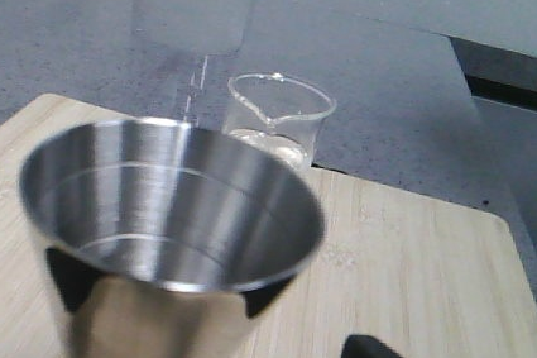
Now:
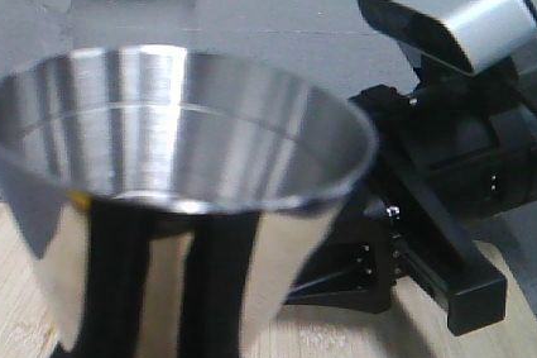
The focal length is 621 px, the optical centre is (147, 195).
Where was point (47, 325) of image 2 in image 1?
hidden
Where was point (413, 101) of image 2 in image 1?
moved
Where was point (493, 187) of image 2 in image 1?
moved
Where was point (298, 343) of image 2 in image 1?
hidden
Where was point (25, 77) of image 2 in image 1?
moved
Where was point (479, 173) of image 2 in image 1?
moved
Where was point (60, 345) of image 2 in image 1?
on the gripper
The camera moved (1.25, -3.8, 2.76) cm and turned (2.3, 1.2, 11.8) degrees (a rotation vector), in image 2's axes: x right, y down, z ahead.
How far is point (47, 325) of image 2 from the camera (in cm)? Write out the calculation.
Match in image 1: hidden, so can't triangulate
Estimated depth: about 27.0 cm
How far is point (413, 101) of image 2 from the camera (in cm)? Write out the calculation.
Match in image 1: it moved, so can't triangulate
Estimated depth: about 25.9 cm
